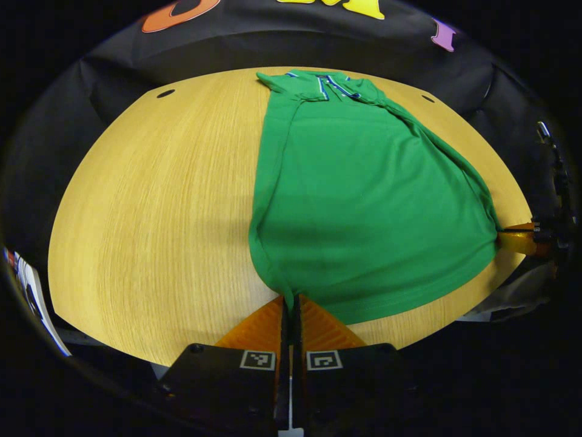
<question>Looking at this photo, would you say the green shirt at pixel (370, 200) is nearer to the camera than the bottom hem at pixel (394, 300)? (Y/N)</question>
<answer>N</answer>
<question>Please tell me the depth of the collar at pixel (334, 88) as seen from the camera. A rough figure will do.</question>
<answer>12 in</answer>
<question>Could you estimate how far the point at (362, 127) is from the camera? A rough figure will do.</question>
<answer>9 in</answer>
